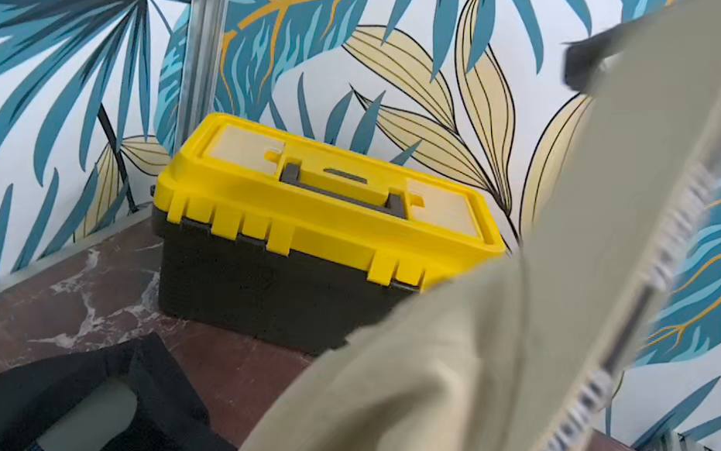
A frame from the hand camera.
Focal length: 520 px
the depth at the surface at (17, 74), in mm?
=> 477 millimetres
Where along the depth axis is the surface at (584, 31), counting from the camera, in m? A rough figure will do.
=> 0.58 metres
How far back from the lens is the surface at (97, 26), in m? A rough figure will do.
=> 0.55 metres
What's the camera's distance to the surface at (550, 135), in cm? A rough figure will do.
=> 62 centimetres
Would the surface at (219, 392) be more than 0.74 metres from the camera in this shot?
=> no
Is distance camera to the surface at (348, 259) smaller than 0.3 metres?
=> no
